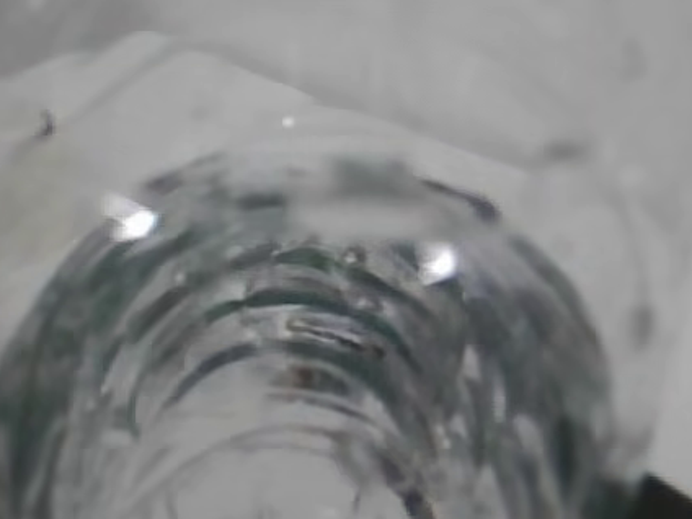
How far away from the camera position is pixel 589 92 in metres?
0.497

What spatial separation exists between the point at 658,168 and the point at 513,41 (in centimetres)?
12.3

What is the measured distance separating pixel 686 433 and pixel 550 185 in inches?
6.33

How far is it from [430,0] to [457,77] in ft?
0.165

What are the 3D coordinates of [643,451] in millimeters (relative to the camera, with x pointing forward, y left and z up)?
(387, -134, -86)

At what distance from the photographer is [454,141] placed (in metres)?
0.503

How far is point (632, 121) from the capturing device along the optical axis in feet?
1.658

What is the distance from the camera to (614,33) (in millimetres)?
488

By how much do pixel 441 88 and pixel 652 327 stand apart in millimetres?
182

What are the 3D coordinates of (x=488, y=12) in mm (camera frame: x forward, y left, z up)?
(486, -87, 151)

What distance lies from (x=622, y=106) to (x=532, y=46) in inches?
2.64

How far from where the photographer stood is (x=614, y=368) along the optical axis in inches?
17.29

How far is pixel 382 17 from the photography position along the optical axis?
492mm

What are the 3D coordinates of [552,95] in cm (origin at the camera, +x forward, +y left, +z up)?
(49.7, -12.6, 10.1)

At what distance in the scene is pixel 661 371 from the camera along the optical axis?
44.1 cm

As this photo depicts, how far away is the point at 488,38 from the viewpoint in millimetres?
490

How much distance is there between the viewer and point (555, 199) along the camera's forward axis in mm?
497
